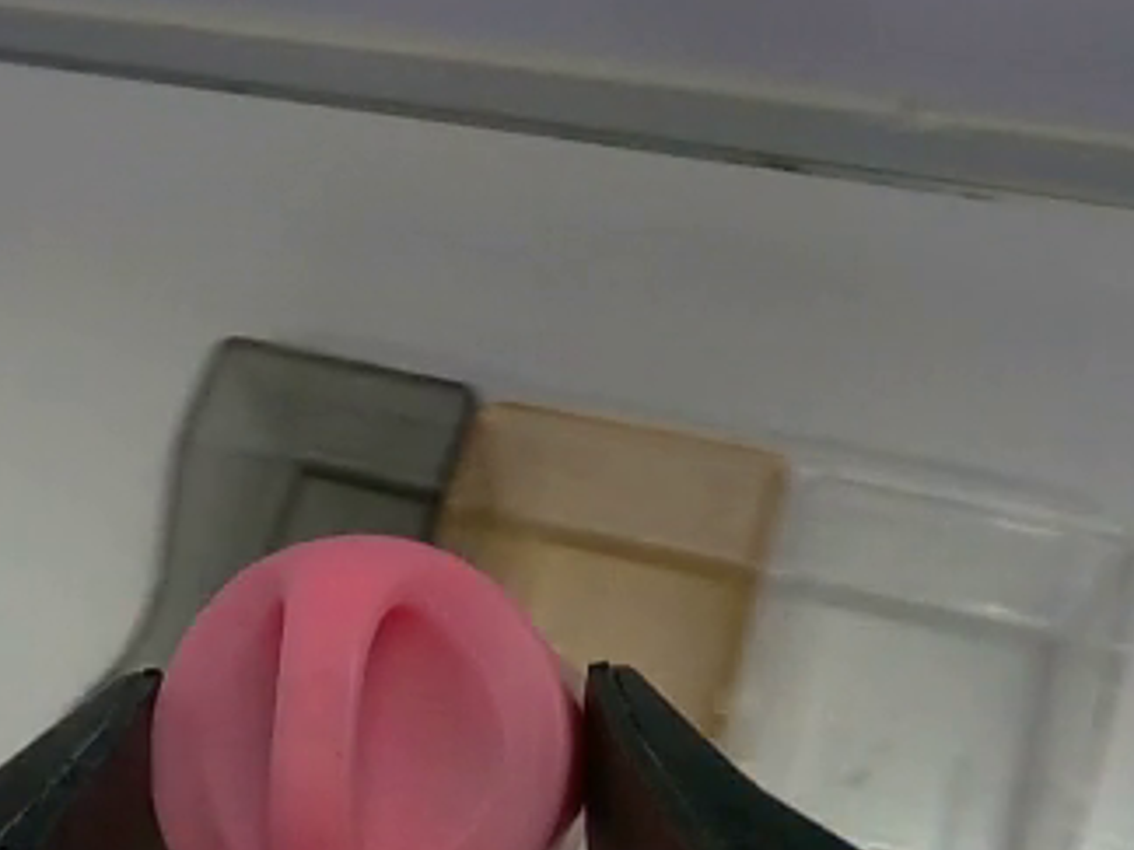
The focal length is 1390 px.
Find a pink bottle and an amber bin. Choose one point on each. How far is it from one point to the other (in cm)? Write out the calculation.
Pink bottle: at (362, 708), depth ≈ 12.8 cm
Amber bin: at (624, 529), depth ≈ 39.9 cm
Difference in the image plane ≈ 6.5 cm
Depth difference = 39.9 − 12.8 = 27.1 cm
Straight-line distance = √(difference in the image plane² + depth difference²) = √(6.5² + 27.1²) = 27.9 cm
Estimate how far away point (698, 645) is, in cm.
39.2
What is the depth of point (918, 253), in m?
0.43
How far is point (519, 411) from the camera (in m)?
0.36
